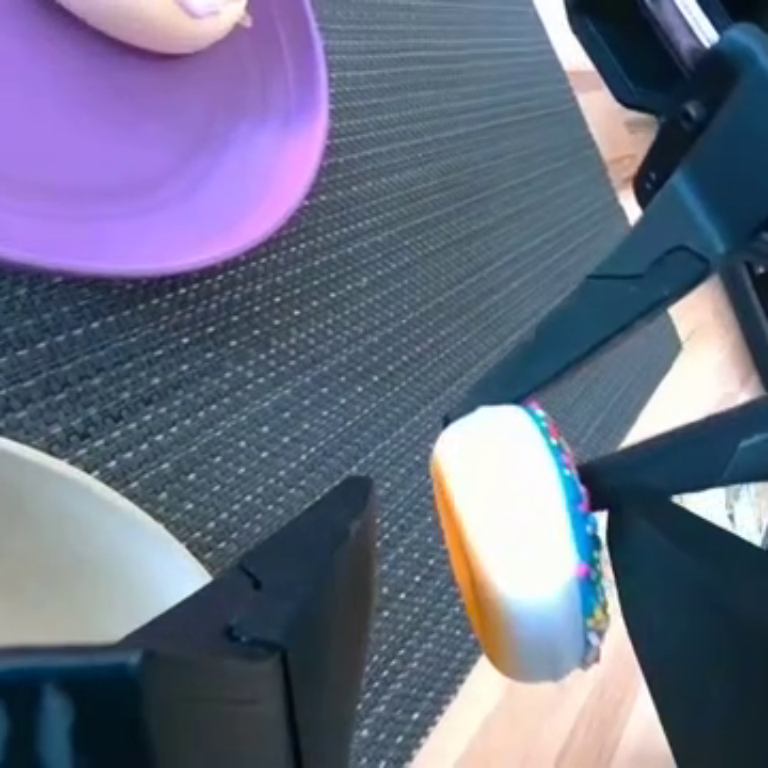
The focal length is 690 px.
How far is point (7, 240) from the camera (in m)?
0.159
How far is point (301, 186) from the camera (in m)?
0.230
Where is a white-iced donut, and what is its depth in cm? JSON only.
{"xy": [521, 534], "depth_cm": 10.1}
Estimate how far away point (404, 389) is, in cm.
28.4
